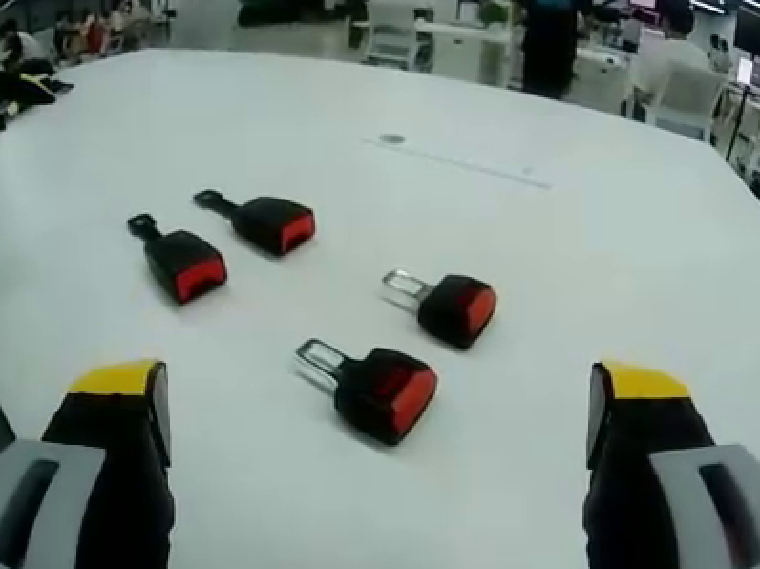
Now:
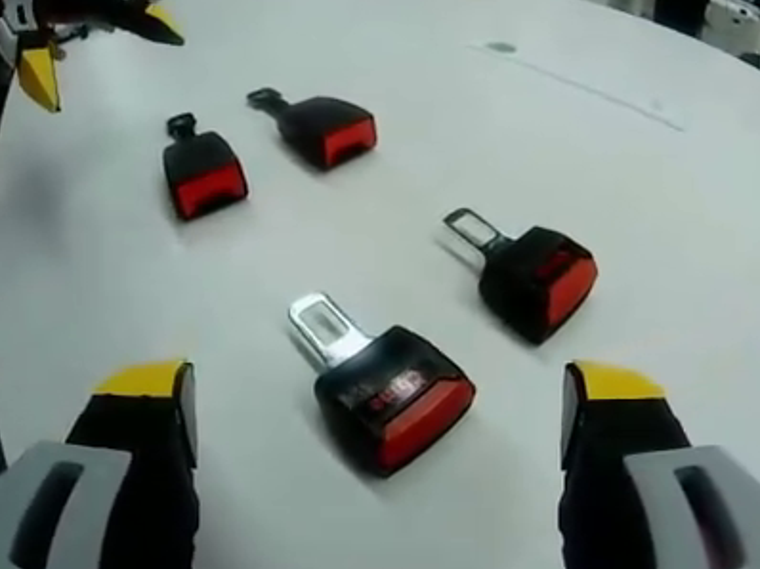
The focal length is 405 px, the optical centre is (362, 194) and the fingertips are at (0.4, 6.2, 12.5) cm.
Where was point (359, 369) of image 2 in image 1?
[365, 373]
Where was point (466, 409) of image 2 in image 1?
[434, 391]
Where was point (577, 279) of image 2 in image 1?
[483, 303]
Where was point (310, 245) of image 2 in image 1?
[289, 310]
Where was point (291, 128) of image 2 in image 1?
[244, 224]
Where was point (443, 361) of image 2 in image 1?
[415, 361]
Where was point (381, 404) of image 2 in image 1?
[387, 390]
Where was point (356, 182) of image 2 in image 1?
[306, 262]
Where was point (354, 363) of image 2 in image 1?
[359, 371]
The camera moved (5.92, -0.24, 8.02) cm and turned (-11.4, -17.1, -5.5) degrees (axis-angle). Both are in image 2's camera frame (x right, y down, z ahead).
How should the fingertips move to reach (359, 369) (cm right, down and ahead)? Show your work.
Same point in image 1: (365, 373)
Lens distortion: small
Corrected for the turn = (365, 373) rotated by (11.4, 17.1, 5.5) degrees = (472, 293)
Parallax in x = 472 - 359 = 113 px
Pixels from centre = 472 - 362 = 110 px
Depth = (focal length * move right - pixels from centre * move ahead) / parallax = (405 * 5.92 - 110 * 8.02) / 113 = (2397.6 - 882.2) / 113 = 1515.4 / 113 = 13.4 cm
Right of the camera ~ -0.1 cm
Down from the camera ~ 6.3 cm
From the fingertips = (right, down, depth) - fingertips = (-0.1, 6.3, 13.4) - (0.4, 6.2, 12.5) = (-0.5, 0.1, 0.9) cm
Between the fingers? maybe
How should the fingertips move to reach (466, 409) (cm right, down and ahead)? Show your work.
Same point in image 1: (434, 391)
Lens distortion: large, but it mostly cancels out here
Corrected for the turn = (434, 391) rotated by (11.4, 17.1, 5.5) degrees = (542, 324)
Parallax in y = 324 - 409 = -85 px
Pixels from centre = 324 - 194 = 130 px
Depth = (focal length * move down - pixels from centre * move ahead) / parallax = (405 * (-0.24) - 130 * 8.02) / (-85) = (-97.2 - 1042.6) / (-85) = -1139.8 / (-85) = 13.4 cm
Right of the camera ~ 4.0 cm
Down from the camera ~ 8.2 cm
From the fingertips = (right, down, depth) - fingertips = (4.0, 8.2, 13.4) - (0.4, 6.2, 12.5) = (3.6, 2.0, 0.9) cm
Between the fingers? no
